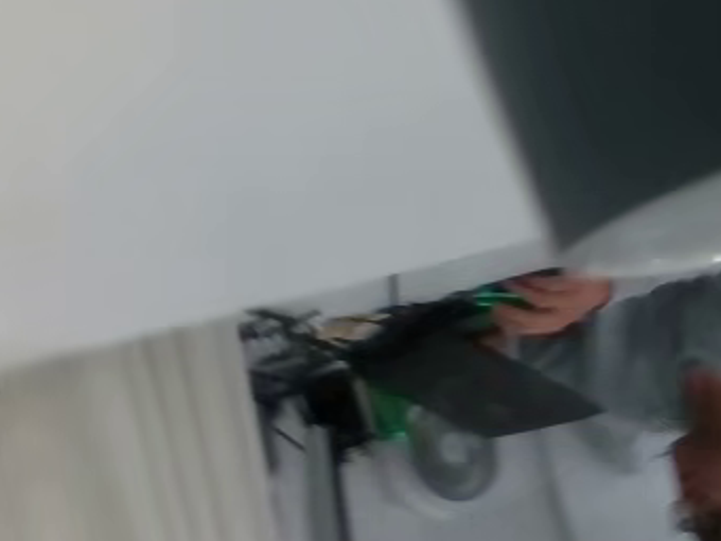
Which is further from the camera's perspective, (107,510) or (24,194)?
(107,510)

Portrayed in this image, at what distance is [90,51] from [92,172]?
0.09m

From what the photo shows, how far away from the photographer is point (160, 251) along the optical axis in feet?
1.66

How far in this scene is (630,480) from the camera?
312.0cm

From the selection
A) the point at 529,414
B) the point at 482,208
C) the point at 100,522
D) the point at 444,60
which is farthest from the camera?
the point at 529,414

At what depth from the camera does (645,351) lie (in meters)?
2.05

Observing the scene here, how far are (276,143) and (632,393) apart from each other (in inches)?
69.67

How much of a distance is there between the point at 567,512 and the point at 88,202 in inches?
111.43

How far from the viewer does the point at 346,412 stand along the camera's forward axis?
2202mm

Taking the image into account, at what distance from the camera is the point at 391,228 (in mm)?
580

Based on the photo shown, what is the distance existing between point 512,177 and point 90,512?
0.35 metres

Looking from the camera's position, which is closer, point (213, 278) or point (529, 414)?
point (213, 278)

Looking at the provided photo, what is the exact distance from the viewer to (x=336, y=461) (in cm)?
175.9

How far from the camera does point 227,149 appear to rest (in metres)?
0.39

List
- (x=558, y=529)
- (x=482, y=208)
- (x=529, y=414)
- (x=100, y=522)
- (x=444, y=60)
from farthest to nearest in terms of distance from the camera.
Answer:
(x=558, y=529)
(x=529, y=414)
(x=100, y=522)
(x=482, y=208)
(x=444, y=60)

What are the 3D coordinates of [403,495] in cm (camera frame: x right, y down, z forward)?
(9.8, 51.4, 292.8)

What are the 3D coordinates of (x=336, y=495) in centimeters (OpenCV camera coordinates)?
(-3.3, 30.8, 176.3)

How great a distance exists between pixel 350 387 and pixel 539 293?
0.68 m

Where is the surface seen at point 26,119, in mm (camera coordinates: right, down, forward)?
(-81, -37, 325)

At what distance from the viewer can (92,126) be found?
0.34m

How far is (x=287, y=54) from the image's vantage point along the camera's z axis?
1.045 ft

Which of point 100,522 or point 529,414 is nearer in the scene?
point 100,522

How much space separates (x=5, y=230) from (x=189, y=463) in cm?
37.0
